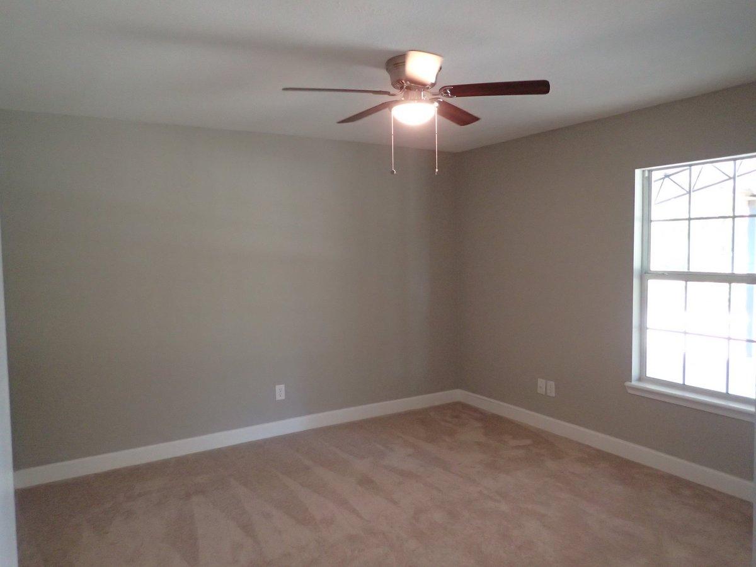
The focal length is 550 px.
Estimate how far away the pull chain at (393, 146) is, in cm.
275.1
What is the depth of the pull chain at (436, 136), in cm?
275.0
